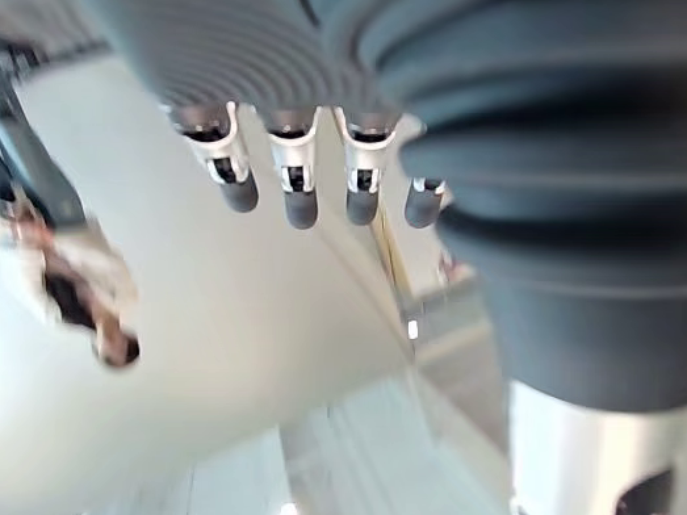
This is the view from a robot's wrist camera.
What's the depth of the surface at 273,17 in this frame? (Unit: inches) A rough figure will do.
About 3 in
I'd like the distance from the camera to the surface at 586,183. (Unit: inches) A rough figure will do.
About 2 in
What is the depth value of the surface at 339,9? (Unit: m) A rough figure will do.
About 0.06 m
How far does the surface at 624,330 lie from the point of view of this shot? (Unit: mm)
About 66 mm
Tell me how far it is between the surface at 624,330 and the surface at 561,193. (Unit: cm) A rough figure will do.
About 3 cm
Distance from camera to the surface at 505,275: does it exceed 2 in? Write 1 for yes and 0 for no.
1
